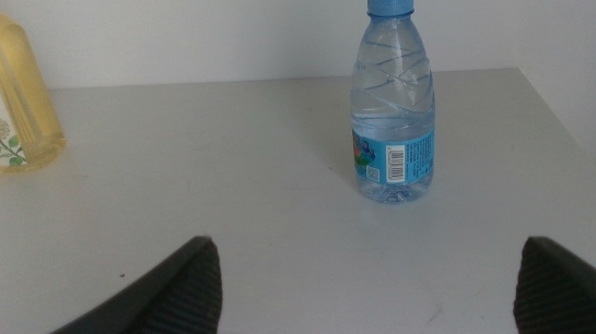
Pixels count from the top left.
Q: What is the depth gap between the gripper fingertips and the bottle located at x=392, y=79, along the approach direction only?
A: I'd say 0.242 m.
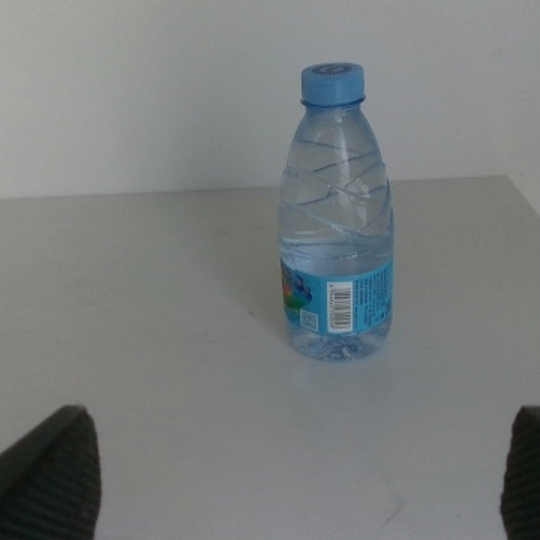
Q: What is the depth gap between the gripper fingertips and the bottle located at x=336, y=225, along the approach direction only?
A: I'd say 0.243 m.
